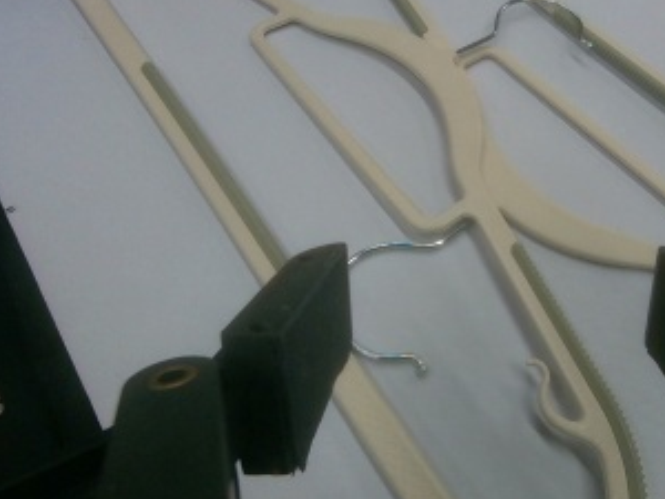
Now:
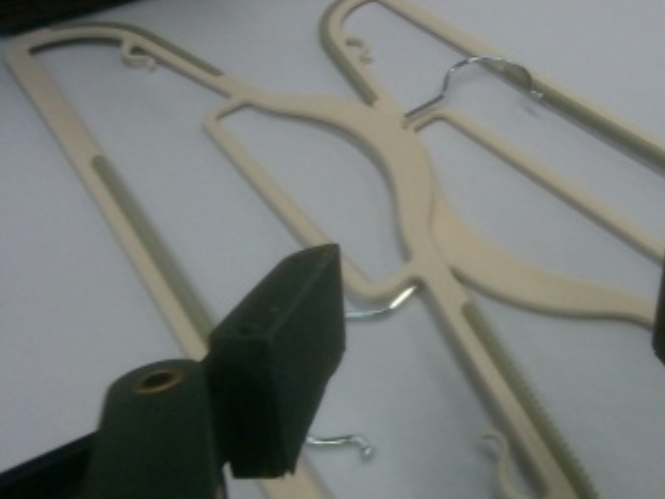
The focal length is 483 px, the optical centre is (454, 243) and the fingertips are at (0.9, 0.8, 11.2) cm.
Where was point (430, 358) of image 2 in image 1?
[479, 290]
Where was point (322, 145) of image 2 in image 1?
[371, 73]
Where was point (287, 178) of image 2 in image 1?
[339, 104]
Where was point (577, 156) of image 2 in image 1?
[620, 111]
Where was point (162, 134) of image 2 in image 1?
[210, 45]
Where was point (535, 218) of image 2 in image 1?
[578, 169]
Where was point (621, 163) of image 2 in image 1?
[661, 122]
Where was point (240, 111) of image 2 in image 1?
[287, 29]
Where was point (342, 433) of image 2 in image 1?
[400, 350]
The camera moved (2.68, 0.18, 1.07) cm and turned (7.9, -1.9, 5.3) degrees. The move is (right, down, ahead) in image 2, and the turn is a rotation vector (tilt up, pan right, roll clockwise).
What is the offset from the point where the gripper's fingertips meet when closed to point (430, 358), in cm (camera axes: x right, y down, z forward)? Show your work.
Same point in image 1: (479, 290)
Lens distortion: small
Corrected for the turn = (479, 290) rotated by (-7.9, 1.9, -5.3) degrees = (503, 355)
Disparity in x = 503 − 430 = 73 px
Pixels from centre = 503 − 454 = 49 px
Depth = (focal length × move right − pixels from centre × move ahead) / disparity = (483 × 2.68 − 49 × 1.07) / 73 = (1294.44 − 52.43) / 73 = 1242.01 / 73 = 17.0 cm
Right of the camera = (x − centre x) × depth / focal length = (430 − 454) × 17.0 / 483 = -0.8 cm
Down from the camera = (y − centre y) × depth / focal length = (358 − 243) × 17.0 / 483 = 4.0 cm
Offset = (right, down, depth) − fingertips = (-0.8, 4.0, 17.0) − (0.9, 0.8, 11.2) = (-1.7, 3.2, 5.8) cm
Is that point where the fingertips would close? no
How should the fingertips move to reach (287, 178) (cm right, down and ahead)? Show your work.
Same point in image 1: (339, 104)
Lens distortion: small
Corrected for the turn = (339, 104) rotated by (-7.9, 1.9, -5.3) degrees = (350, 184)
Disparity in x = 350 − 287 = 63 px
Pixels from centre = 350 − 454 = -104 px
Depth = (focal length × move right − pixels from centre × move ahead) / disparity = (483 × 2.68 − (-104) × 1.07) / 63 = (1294.44 − (-111.28)) / 63 = 1405.72 / 63 = 22.3 cm
Right of the camera = (x − centre x) × depth / focal length = (287 − 454) × 22.3 / 483 = -7.7 cm
Down from the camera = (y − centre y) × depth / focal length = (178 − 243) × 22.3 / 483 = -3.0 cm
Offset = (right, down, depth) − fingertips = (-7.7, -3.0, 22.3) − (0.9, 0.8, 11.2) = (-8.6, -3.8, 11.1) cm
Is that point where the fingertips would close? no
